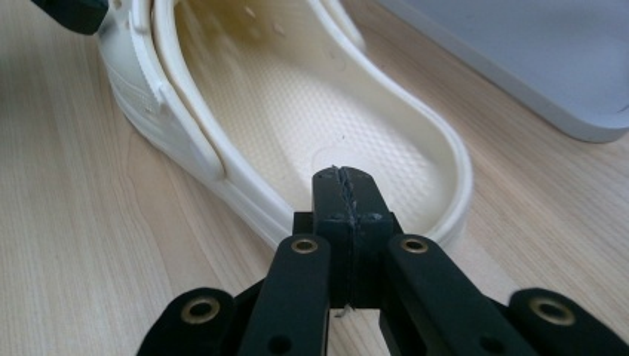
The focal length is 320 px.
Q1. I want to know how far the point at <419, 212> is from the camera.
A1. 14.6 cm.

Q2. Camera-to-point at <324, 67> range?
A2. Roughly 18.5 cm from the viewpoint.

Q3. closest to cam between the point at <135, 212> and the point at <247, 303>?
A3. Closer: the point at <247, 303>

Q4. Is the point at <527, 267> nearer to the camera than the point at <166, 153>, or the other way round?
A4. Going with the point at <527, 267>.

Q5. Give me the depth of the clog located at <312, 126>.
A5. I'd say 18.4 cm.

